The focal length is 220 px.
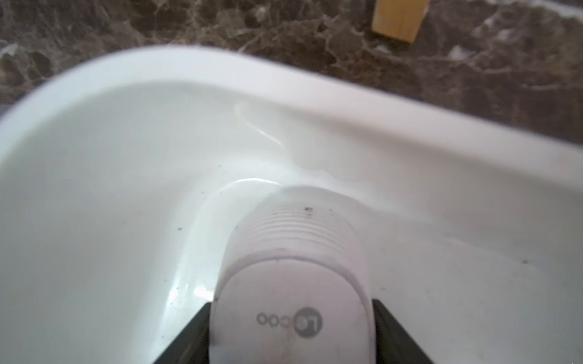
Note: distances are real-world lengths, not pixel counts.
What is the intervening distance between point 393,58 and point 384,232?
7.2cm

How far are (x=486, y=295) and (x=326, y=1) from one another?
139mm

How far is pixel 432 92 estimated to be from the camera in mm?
101

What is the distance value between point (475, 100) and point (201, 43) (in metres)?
0.127

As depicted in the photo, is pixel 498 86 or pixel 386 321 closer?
pixel 386 321

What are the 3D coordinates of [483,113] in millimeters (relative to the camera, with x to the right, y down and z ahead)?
(83, -28, 99)

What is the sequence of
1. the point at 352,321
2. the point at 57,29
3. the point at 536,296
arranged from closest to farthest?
the point at 352,321 < the point at 536,296 < the point at 57,29

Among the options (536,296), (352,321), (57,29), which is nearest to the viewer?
(352,321)

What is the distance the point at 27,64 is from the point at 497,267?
0.795 ft

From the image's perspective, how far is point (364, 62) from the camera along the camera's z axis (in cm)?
10.4

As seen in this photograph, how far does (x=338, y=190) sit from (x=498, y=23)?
0.314 ft

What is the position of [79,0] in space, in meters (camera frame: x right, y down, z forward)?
(-0.108, -0.087, 0.115)

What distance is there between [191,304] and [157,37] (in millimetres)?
122

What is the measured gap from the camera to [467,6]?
0.100 metres

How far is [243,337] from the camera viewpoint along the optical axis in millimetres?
68

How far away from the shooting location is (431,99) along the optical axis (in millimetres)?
101

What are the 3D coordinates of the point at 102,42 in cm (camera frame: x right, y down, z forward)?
(-9.6, -6.6, 11.4)

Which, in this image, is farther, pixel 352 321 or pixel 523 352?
pixel 523 352

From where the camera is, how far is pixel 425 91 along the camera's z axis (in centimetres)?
10.1

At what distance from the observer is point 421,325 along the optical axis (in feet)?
0.312

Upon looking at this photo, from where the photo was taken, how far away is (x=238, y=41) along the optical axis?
108 mm

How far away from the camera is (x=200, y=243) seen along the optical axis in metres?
0.102
